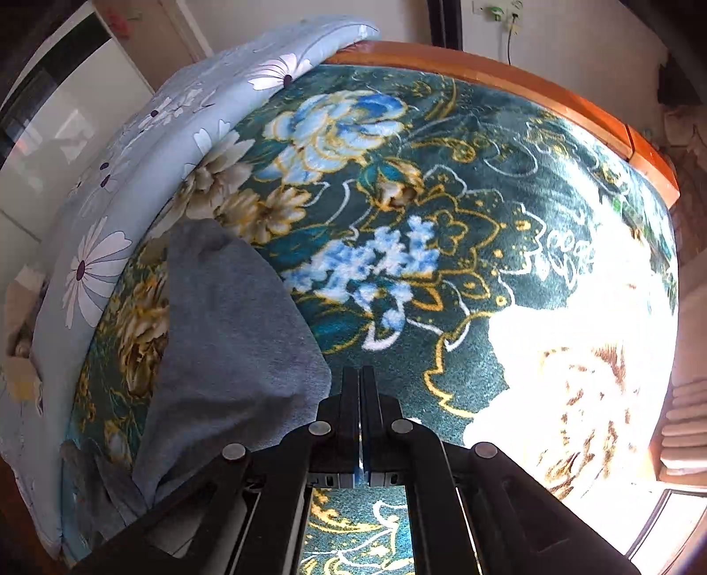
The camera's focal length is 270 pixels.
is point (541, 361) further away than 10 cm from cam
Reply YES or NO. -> YES.
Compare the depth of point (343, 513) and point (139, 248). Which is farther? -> Point (139, 248).
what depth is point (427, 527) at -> 4.2 cm.
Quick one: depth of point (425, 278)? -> 19.8 cm.
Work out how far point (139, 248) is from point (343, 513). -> 41.3 cm.
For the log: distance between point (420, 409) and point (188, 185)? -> 40.8 cm.
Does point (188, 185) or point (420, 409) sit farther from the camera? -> Point (188, 185).
